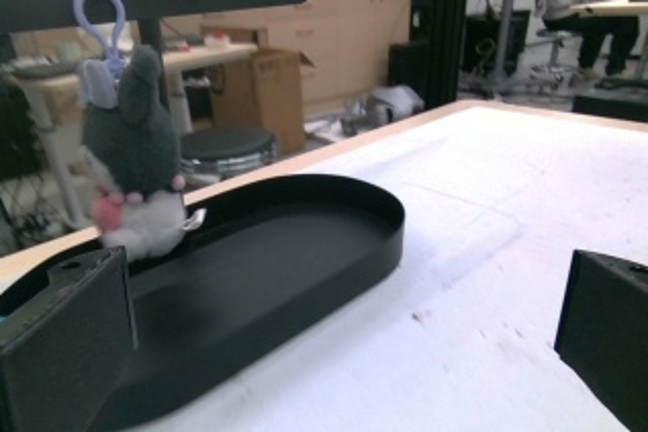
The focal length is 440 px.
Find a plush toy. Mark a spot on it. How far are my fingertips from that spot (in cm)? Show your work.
Where the fingertips would meet: pixel (340, 266), depth ≈ 11.2 cm
Plush toy: pixel (127, 136), depth ≈ 25.8 cm
Forward = object depth - fingertip depth = 25.8 - 11.2 = 14.6 cm
Right of the fingertips ≈ -11.0 cm
Down from the fingertips ≈ -6.7 cm
Distance = √(forward² + right² + down²) = √(14.6² + (-11.0)² + (-6.7)²) = 19.5 cm
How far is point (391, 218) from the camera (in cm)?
36.3
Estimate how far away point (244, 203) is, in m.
0.395
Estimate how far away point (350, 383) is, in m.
0.228
